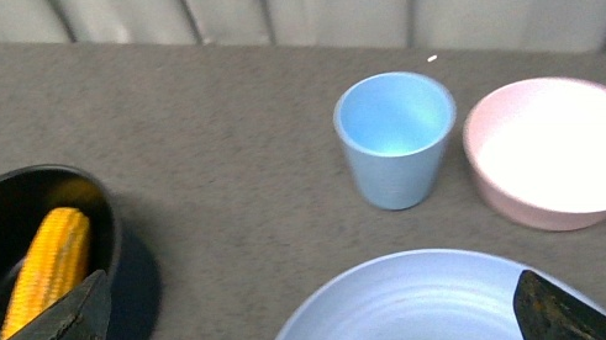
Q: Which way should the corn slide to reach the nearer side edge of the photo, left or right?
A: Left.
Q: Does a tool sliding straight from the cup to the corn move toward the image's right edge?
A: No.
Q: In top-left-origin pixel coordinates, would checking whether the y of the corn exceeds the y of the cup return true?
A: Yes.
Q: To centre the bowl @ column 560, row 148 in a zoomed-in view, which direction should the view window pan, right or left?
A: Right.
